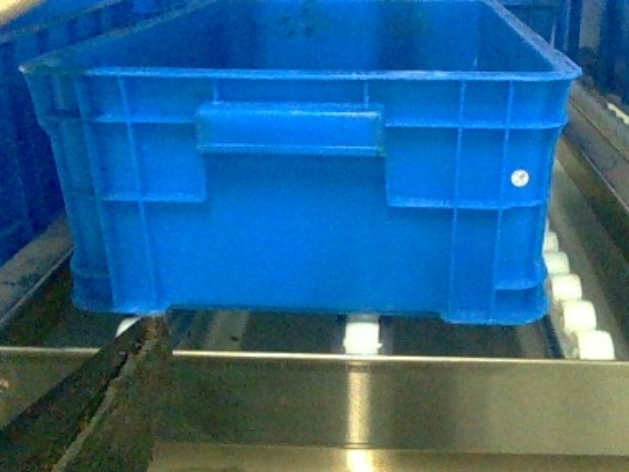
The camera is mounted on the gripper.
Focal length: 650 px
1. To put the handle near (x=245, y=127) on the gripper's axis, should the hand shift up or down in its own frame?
down
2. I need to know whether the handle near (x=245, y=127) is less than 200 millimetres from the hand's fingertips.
no
